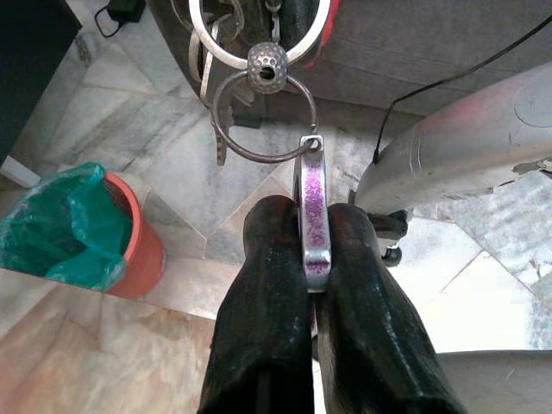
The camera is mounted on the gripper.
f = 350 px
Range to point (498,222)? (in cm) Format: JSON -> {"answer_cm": 90.2}
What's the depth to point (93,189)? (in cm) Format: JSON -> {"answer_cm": 69.1}
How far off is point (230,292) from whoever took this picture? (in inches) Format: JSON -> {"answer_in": 2.9}
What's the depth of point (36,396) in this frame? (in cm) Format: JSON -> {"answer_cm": 20.9}
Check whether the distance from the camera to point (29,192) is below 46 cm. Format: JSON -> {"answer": false}
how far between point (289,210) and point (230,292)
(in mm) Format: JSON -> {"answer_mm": 30}
